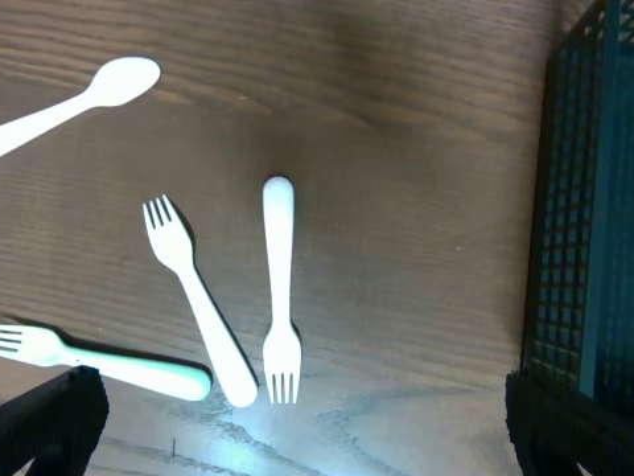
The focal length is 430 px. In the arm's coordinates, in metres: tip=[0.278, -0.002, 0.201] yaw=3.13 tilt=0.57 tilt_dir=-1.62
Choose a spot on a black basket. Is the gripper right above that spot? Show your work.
Black basket: pixel (620, 311)
Going straight down, the gripper lands at: (291, 318)
Offset right in the image ~ 0.236 m
Offset up in the image ~ 0.006 m
Image right, in the arm's axes = (cos(yaw), sin(yaw)) = (cos(3.13), sin(3.13)) = (-1.000, 0.012)
Image up, in the arm's axes = (-sin(yaw), cos(yaw)) = (-0.012, -1.000)
Move = offset right * image right + offset up * image up = 0.236 * (-1.000, 0.012) + 0.006 * (-0.012, -1.000) = (-0.236, -0.003) m
New position = tip + move = (0.278, -0.002) + (-0.236, -0.003) = (0.042, -0.005) m
Length of the move = sqrt((-0.236)**2 + (-0.003)**2) = 0.236 m
Lined up (within 0.02 m)? 0.236 >= 0.02, so no
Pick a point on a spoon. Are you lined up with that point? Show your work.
Spoon: pixel (127, 77)
Going straight down, the gripper lands at: (291, 318)
Offset right in the image ~ -0.123 m
Offset up in the image ~ 0.176 m
Image right, in the arm's axes = (cos(yaw), sin(yaw)) = (cos(3.13), sin(3.13)) = (-1.000, 0.012)
Image up, in the arm's axes = (-sin(yaw), cos(yaw)) = (-0.012, -1.000)
Move = offset right * image right + offset up * image up = -0.123 * (-1.000, 0.012) + 0.176 * (-0.012, -1.000) = (0.121, -0.177) m
New position = tip + move = (0.278, -0.002) + (0.121, -0.177) = (0.399, -0.179) m
Length of the move = sqrt(0.121**2 + (-0.177)**2) = 0.214 m
Lined up (within 0.02 m)? 0.214 >= 0.02, so no
